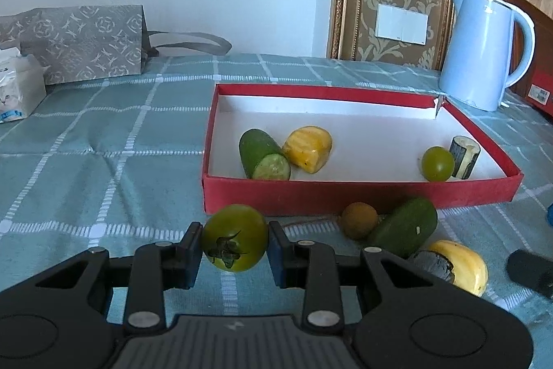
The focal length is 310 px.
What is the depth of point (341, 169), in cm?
26.9
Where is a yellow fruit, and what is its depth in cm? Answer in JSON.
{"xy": [306, 148], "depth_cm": 25.8}
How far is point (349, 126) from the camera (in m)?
0.34
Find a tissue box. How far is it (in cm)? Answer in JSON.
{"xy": [4, 93], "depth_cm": 31.9}
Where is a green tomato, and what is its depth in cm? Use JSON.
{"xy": [236, 235], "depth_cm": 13.0}
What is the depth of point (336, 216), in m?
0.22
